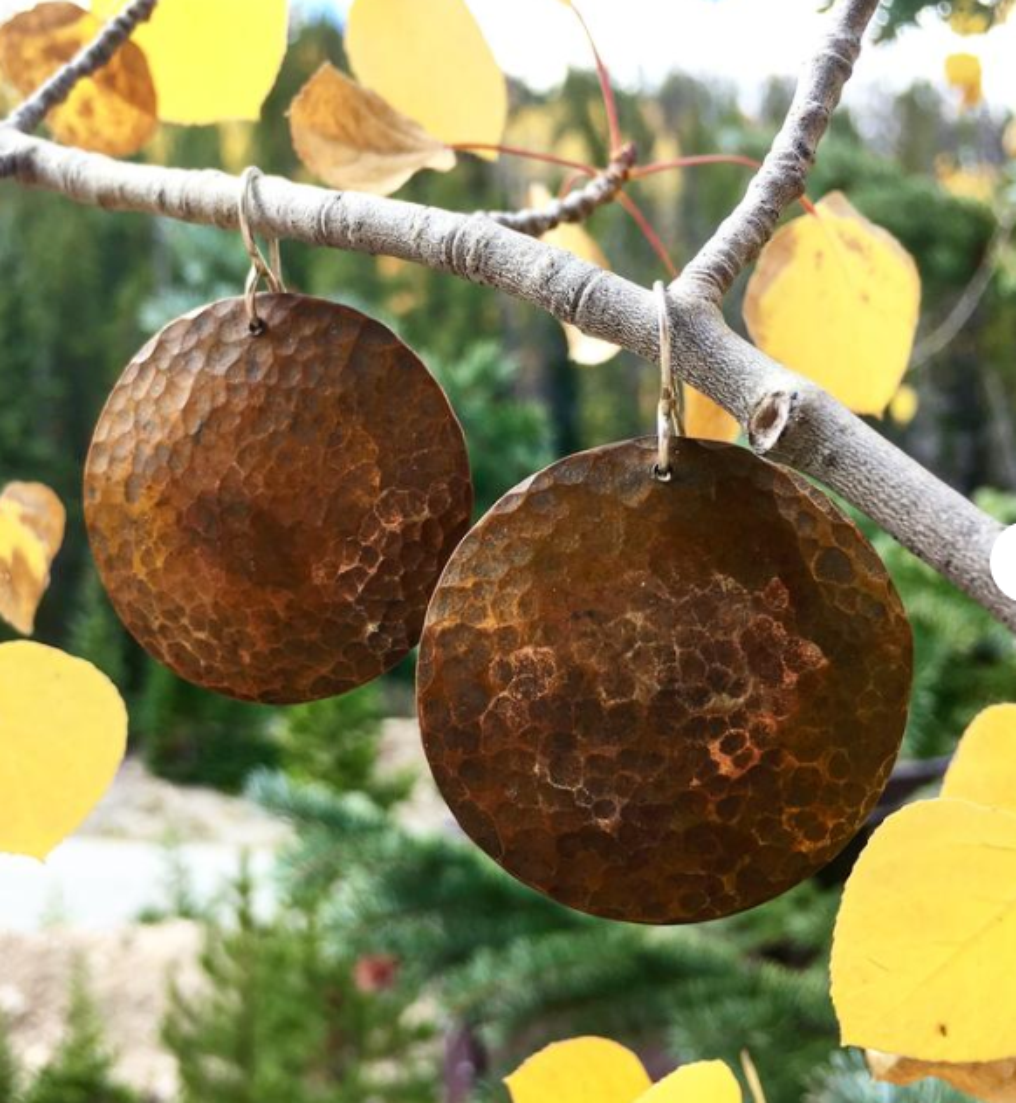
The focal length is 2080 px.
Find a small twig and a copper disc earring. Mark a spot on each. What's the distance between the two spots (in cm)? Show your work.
Small twig: pixel (573, 199), depth ≈ 28.1 cm
Copper disc earring: pixel (664, 678), depth ≈ 19.8 cm
Gap across the image ≈ 6.0 cm
Depth gap = 28.1 − 19.8 = 8.3 cm
Distance = √(gap across the image² + depth gap²) = √(6.0² + 8.3²) = 10.2 cm
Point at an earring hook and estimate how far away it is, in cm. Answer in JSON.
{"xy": [667, 391], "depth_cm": 19.7}
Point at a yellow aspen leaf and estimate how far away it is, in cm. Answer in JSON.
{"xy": [837, 304], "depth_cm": 27.5}
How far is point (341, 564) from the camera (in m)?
0.23
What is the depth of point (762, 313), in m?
0.27
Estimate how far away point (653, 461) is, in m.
0.20
